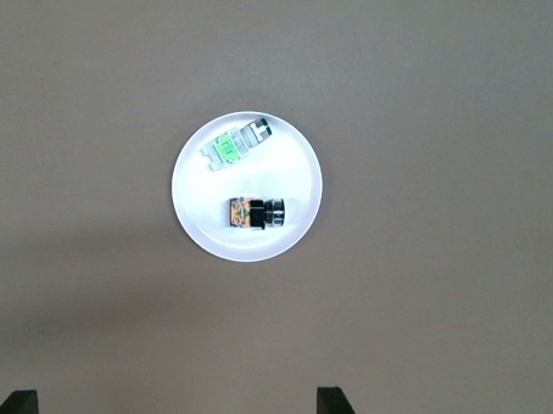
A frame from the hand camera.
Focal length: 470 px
**Question:** what in-plane offset gets the end effector aligned with the switch at (253, 213) in the wrist cam view
Write 'NOT_FOUND' for anything that's not in the picture.
**Answer:** right 7 cm / up 3 cm

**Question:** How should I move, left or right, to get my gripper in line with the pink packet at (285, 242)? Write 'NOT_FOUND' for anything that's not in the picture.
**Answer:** NOT_FOUND

